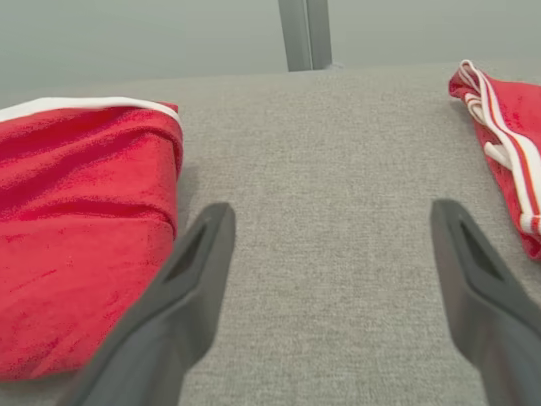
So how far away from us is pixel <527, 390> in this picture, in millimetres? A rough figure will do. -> 65 millimetres
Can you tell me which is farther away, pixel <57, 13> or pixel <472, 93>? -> pixel <57, 13>
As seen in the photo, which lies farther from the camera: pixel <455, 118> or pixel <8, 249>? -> pixel <455, 118>
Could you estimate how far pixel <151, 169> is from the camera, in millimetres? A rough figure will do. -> 260 millimetres
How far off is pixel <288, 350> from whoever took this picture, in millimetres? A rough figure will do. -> 210 millimetres
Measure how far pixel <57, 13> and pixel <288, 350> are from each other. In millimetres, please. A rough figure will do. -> 752 millimetres
